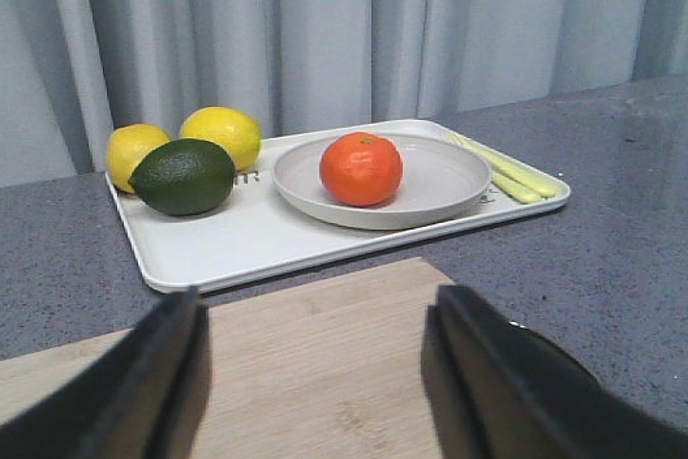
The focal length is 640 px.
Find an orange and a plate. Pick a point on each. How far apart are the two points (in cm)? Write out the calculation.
Orange: pixel (360, 168), depth ≈ 52.8 cm
Plate: pixel (447, 177), depth ≈ 62.1 cm
Offset across the image ≈ 9.1 cm
Depth offset = 62.1 - 52.8 = 9.3 cm
Total distance = √(offset across the image² + depth offset²) = √(9.1² + 9.3²) = 13.0 cm
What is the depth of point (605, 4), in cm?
92.9
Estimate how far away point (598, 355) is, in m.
0.376
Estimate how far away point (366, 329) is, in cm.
37.6
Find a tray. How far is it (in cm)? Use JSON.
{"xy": [256, 239], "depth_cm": 51.0}
